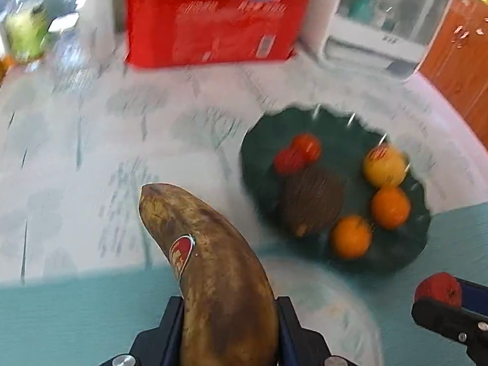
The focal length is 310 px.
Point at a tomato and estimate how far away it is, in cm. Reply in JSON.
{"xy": [305, 142], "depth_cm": 32.6}
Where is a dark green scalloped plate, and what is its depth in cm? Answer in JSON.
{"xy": [346, 139], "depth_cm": 37.1}
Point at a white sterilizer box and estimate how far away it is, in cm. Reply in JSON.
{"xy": [376, 14], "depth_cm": 39.2}
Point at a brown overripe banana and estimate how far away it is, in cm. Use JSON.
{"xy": [230, 326], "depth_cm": 9.2}
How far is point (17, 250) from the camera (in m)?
0.253
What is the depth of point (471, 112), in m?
1.358
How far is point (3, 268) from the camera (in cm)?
24.1
